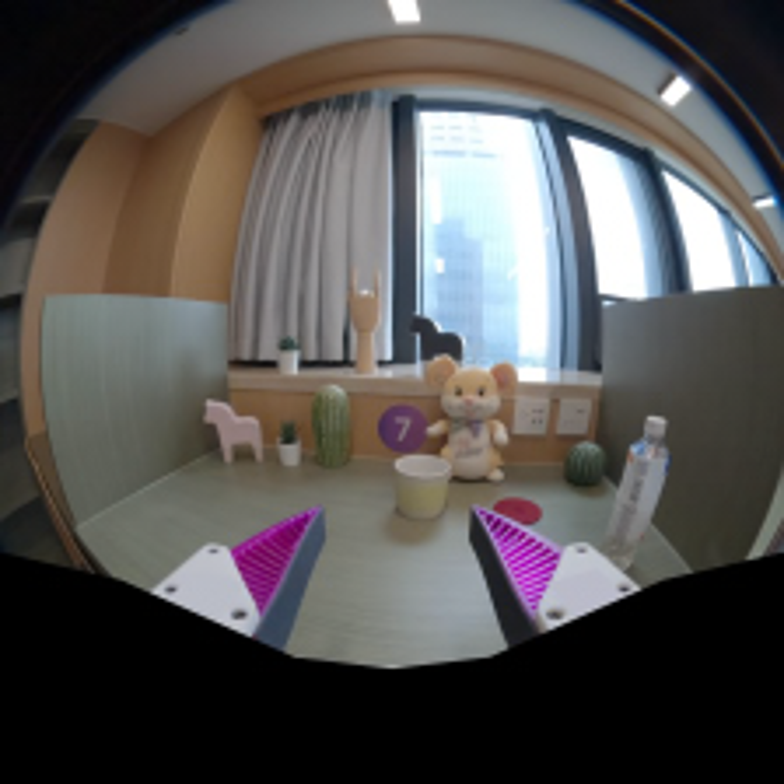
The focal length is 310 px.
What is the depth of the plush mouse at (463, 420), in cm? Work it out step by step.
True size ≈ 21.3 cm
Endpoints: (456, 473), (471, 369)
Size in the image = √((471 - 456)² + (473 - 369)²) = 105 px
Distance = focal length × true size / size in the image = 310 × 21.3 / 105 = 62.9 cm
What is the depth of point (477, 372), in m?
0.603
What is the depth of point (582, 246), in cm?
102.7
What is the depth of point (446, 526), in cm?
45.0
